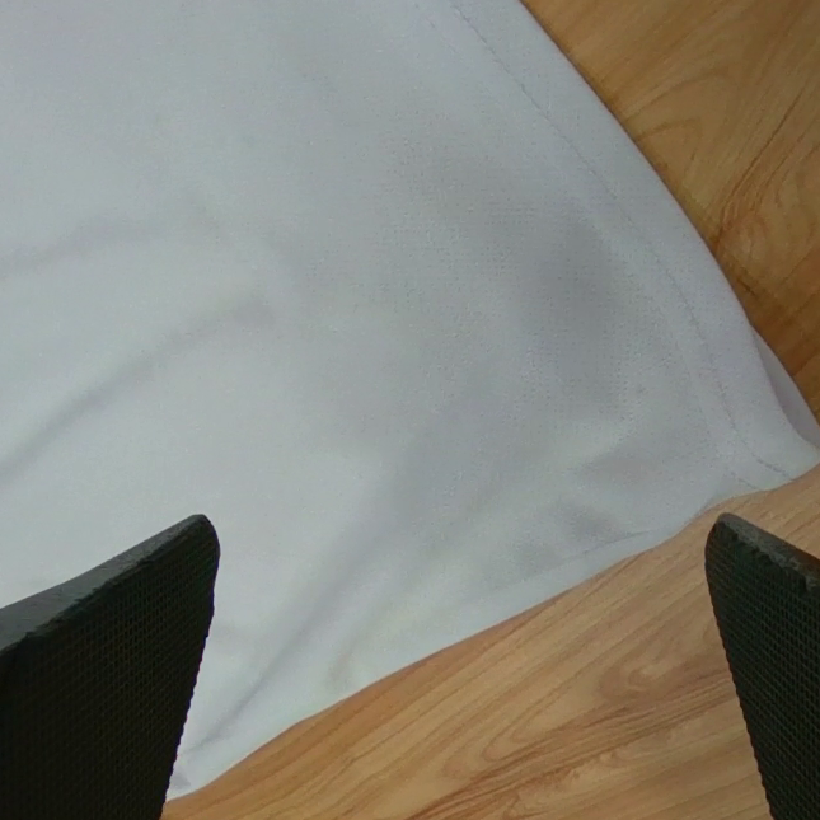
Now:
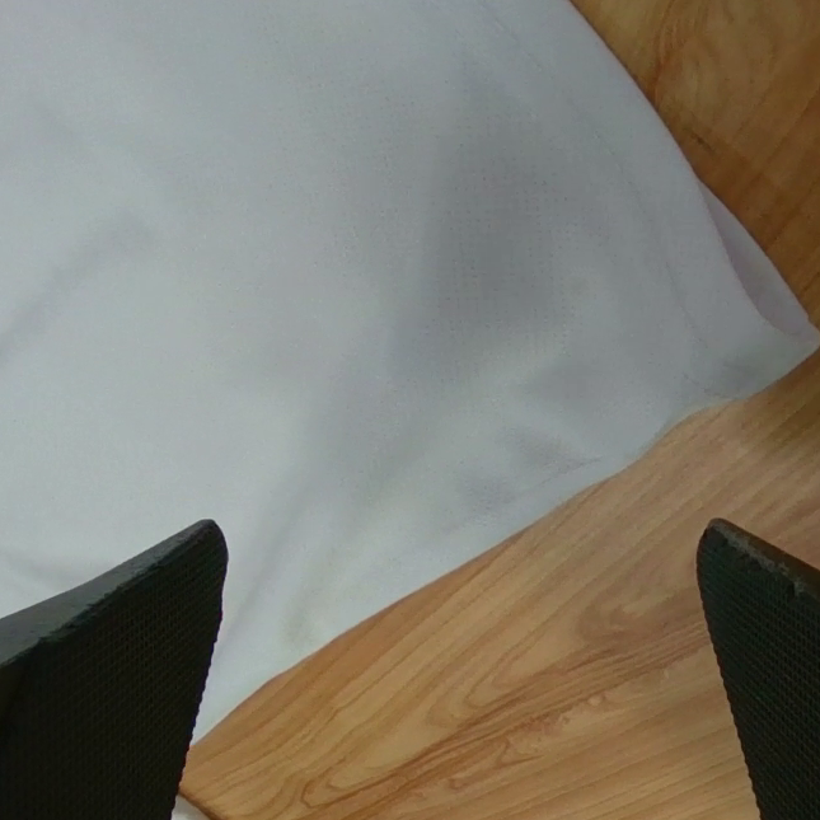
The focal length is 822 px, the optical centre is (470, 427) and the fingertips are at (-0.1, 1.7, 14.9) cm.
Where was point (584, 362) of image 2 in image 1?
[638, 452]
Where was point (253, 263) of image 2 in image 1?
[358, 346]
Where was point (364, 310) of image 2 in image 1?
[449, 394]
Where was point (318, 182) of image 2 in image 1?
[429, 286]
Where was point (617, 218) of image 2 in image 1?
[677, 339]
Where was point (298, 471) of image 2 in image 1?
[363, 526]
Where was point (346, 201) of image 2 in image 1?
[451, 304]
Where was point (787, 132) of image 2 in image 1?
[816, 290]
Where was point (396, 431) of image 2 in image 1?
[462, 497]
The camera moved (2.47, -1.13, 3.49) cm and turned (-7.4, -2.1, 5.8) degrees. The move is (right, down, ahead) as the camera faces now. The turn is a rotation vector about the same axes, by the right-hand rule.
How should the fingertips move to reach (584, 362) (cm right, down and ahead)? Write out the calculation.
Match in image 1: (638, 452)
Lens distortion: small
Without the rotation = (638, 452) rotated by (7.4, 2.1, -5.8) degrees = (667, 327)
Disparity in x = 667 - 584 = 83 px
Pixels from centre = 667 - 470 = 197 px
Depth = (focal length × move right - pixels from centre × move ahead) / disparity = (822 × 2.47 - 197 × 3.49) / 83 = (2030.34 - 687.53) / 83 = 1342.81 / 83 = 16.2 cm
Right of the camera = (x - centre x) × depth / focal length = (584 - 470) × 16.2 / 822 = 2.2 cm
Down from the camera = (y - centre y) × depth / focal length = (362 - 427) × 16.2 / 822 = -1.3 cm
From the fingertips = (right, down, depth) - fingertips = (2.2, -1.3, 16.2) - (-0.1, 1.7, 14.9) = (2.3, -3.0, 1.3) cm
Between the fingers? no
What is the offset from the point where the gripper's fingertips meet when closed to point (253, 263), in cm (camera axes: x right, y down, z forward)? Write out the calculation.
Match in image 1: (358, 346)
Lens distortion: small
Without the rotation = (358, 346) rotated by (7.4, 2.1, -5.8) degrees = (373, 248)
Disparity in x = 373 - 253 = 120 px
Pixels from centre = 373 - 470 = -97 px
Depth = (focal length × move right - pixels from centre × move ahead) / disparity = (822 × 2.47 - (-97) × 3.49) / 120 = (2030.34 - (-338.53)) / 120 = 2368.87 / 120 = 19.7 cm
Right of the camera = (x - centre x) × depth / focal length = (253 - 470) × 19.7 / 822 = -5.2 cm
Down from the camera = (y - centre y) × depth / focal length = (263 - 427) × 19.7 / 822 = -3.9 cm
From the fingertips = (right, down, depth) - fingertips = (-5.2, -3.9, 19.7) - (-0.1, 1.7, 14.9) = (-5.1, -5.6, 4.8) cm
Between the fingers? no
